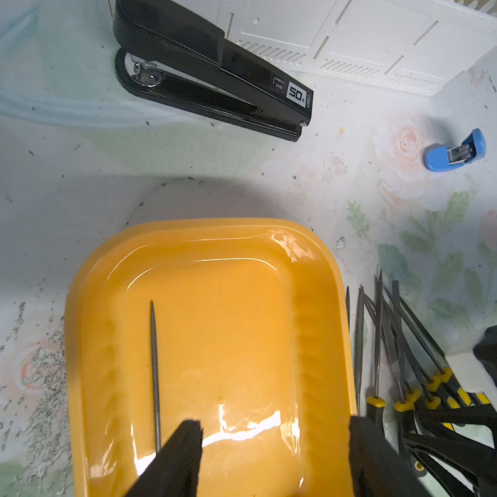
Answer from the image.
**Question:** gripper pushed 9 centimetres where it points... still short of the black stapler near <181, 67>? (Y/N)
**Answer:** Y.

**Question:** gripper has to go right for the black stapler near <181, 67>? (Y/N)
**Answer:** N.

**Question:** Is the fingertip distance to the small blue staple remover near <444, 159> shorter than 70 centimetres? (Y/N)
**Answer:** Y.

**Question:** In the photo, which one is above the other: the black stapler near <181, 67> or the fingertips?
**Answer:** The black stapler near <181, 67>.

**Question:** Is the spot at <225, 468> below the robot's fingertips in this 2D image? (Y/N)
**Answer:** Y.

